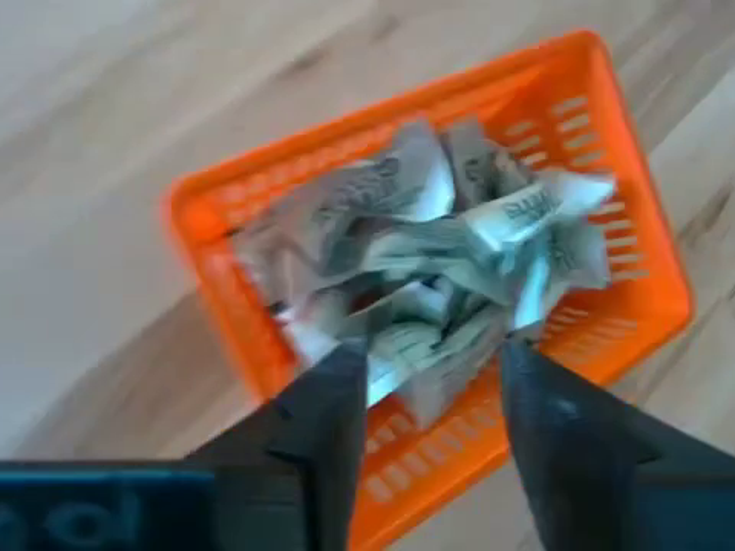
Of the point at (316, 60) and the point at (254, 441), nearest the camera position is the point at (254, 441).
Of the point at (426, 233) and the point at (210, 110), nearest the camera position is the point at (426, 233).
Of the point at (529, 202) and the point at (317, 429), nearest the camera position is the point at (317, 429).
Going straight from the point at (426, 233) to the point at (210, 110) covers 0.09 m.
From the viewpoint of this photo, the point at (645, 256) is 0.18 m away.
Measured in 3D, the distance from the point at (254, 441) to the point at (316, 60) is 0.17 m.
